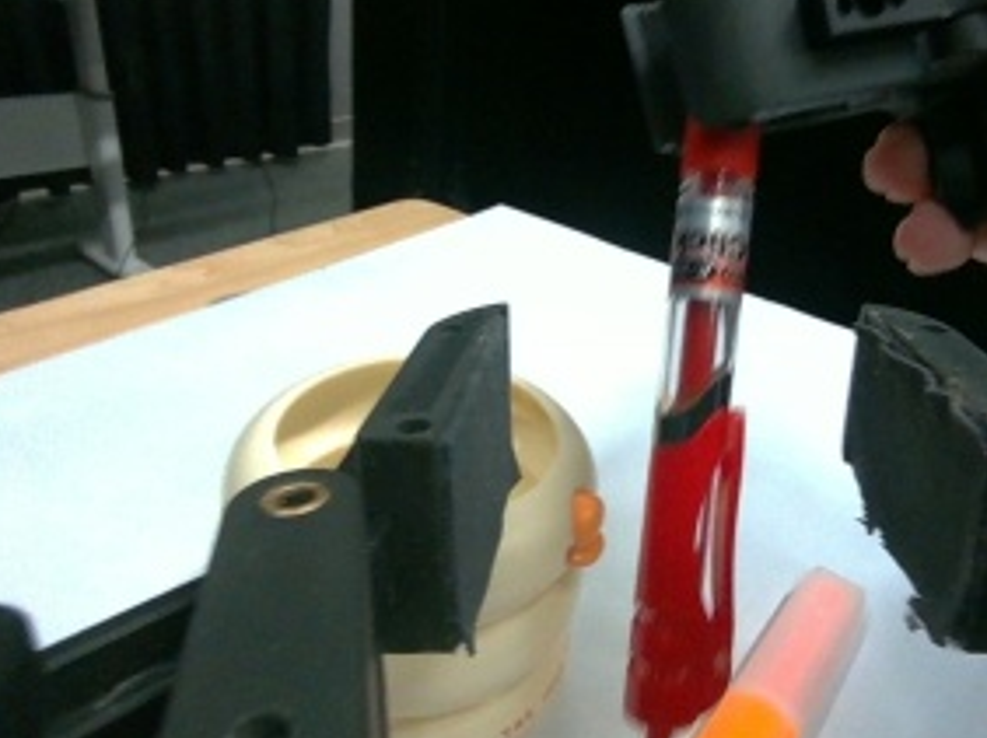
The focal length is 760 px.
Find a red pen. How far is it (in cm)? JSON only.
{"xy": [680, 610], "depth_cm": 11.3}
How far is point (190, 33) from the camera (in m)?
2.107
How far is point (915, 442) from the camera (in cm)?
8.7
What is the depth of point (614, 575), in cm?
31.3
